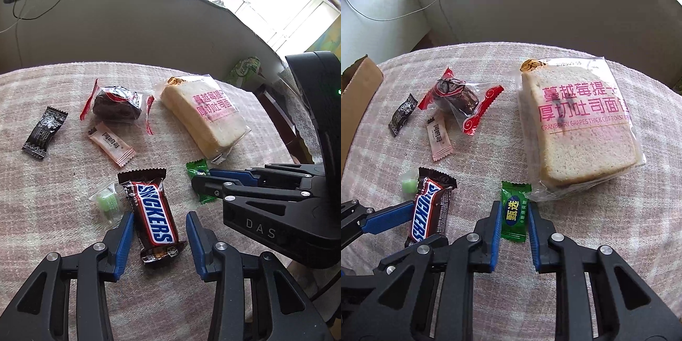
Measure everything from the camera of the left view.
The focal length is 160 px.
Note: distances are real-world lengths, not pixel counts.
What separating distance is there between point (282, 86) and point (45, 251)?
141.0 centimetres

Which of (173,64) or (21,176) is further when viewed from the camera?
(173,64)

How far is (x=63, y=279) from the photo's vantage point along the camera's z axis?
53 millimetres

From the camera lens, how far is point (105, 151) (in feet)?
0.46

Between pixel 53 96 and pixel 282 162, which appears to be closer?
pixel 53 96

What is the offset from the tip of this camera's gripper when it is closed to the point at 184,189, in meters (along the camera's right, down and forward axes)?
(0.022, -0.020, 0.030)

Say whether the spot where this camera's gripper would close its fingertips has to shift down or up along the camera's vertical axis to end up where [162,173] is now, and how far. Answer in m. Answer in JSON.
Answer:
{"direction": "up", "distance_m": 0.036}

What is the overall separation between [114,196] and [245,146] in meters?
0.22

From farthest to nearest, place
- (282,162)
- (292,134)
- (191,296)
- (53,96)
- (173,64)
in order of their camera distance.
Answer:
(292,134)
(173,64)
(282,162)
(53,96)
(191,296)

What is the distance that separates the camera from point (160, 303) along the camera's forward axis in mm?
100

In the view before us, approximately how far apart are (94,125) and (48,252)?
0.404 ft

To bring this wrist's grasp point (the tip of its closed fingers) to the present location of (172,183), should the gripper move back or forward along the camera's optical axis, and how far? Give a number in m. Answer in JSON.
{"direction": "forward", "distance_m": 0.027}

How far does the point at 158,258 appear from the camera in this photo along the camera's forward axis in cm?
10.6

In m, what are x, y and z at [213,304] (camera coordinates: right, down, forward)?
(0.045, 0.132, 0.115)

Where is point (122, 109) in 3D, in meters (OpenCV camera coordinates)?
(-0.044, -0.057, 0.138)

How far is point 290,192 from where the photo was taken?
0.08 meters

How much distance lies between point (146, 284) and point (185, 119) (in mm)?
175

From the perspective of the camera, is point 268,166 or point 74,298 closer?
point 74,298

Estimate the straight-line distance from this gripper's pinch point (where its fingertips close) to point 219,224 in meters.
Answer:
0.07

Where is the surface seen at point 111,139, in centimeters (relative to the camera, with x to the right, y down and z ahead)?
(-5.5, -2.9, 14.1)

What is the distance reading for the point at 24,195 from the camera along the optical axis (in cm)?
9.0

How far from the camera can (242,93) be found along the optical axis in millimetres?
353

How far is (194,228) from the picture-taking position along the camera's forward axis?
0.10 metres

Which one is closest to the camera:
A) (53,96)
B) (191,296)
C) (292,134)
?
(191,296)

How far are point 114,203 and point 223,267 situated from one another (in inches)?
3.60

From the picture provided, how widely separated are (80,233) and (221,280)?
10.2 centimetres

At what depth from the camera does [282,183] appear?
0.389ft
